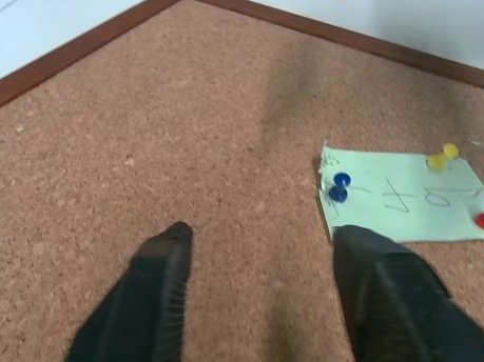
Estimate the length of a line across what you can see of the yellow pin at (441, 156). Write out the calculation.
True size: about 1.4 cm
Edge pixels: (430, 167), (456, 145)
Size in the image = sqrt((456 - 430)^2 + (167 - 145)^2) = 34 px
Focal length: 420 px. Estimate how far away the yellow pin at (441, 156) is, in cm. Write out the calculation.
Depth = focal length * true size / size in the image = 420 * 1.4 / 34 = 17.3 cm
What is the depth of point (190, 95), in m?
0.221
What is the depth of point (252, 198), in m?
0.173
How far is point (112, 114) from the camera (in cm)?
20.7
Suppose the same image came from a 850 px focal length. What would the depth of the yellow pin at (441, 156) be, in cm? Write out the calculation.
Depth = focal length * true size / size in the image = 850 * 1.4 / 34 = 35.0 cm
